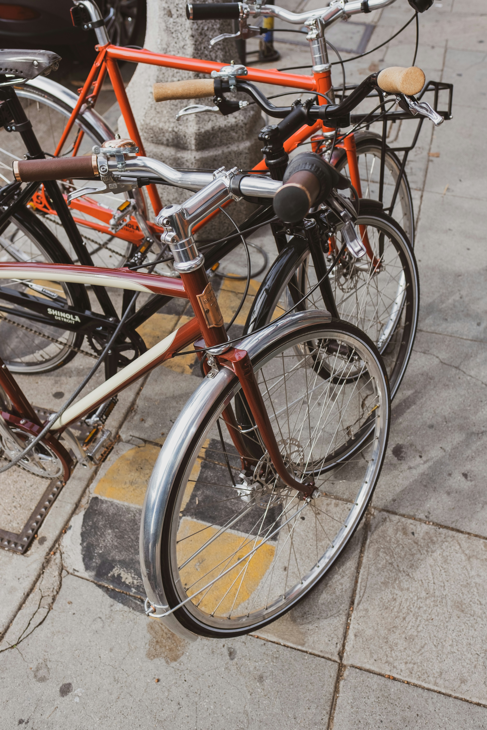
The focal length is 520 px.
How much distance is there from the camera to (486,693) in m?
1.84

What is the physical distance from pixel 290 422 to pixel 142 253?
1099mm

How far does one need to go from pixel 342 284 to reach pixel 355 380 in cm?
50

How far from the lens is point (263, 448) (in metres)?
1.80

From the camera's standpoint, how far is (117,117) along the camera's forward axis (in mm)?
4723

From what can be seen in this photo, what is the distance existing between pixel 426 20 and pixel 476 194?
11.0 ft

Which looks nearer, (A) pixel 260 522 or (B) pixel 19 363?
(A) pixel 260 522

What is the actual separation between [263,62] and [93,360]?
4.00 metres

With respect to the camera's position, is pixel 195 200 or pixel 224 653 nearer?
pixel 195 200

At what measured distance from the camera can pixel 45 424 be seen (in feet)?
7.23

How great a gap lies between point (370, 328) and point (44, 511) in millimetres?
1891

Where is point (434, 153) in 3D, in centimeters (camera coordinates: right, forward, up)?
(154, 420, 170)

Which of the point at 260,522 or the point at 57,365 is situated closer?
the point at 260,522

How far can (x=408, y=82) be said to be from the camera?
1.41 metres

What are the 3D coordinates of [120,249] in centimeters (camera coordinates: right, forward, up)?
(-82, 346, 77)

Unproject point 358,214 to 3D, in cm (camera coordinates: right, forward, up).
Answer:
(43, 194, 56)

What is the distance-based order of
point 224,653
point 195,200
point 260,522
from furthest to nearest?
point 260,522 → point 224,653 → point 195,200

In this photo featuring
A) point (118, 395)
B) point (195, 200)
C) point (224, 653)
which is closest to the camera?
point (195, 200)

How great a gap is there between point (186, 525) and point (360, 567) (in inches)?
30.0

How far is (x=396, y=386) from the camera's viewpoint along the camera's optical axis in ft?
8.57

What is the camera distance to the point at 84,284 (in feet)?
7.85

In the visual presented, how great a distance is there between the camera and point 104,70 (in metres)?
2.55

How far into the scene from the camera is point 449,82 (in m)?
4.89
